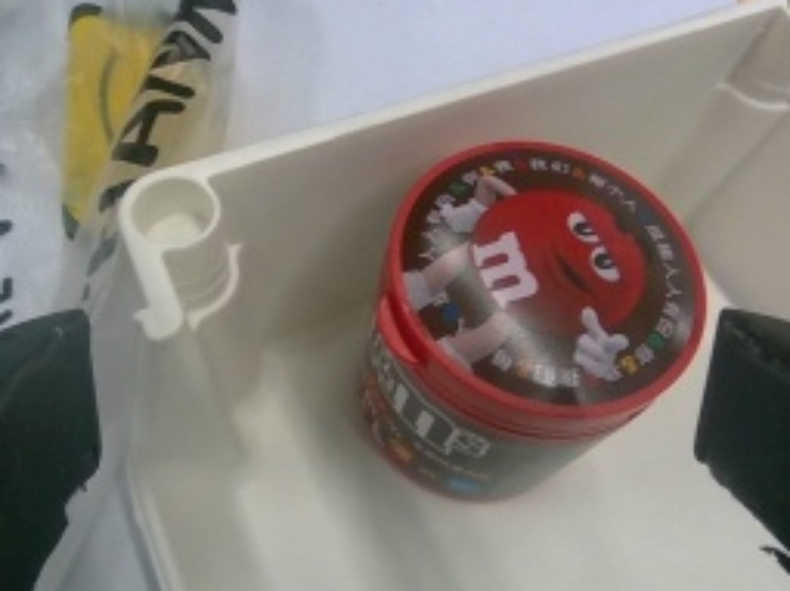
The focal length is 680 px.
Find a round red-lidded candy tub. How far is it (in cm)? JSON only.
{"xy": [528, 314], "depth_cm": 12.6}
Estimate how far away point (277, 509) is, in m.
0.178
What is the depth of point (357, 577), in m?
0.172
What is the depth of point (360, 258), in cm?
18.2
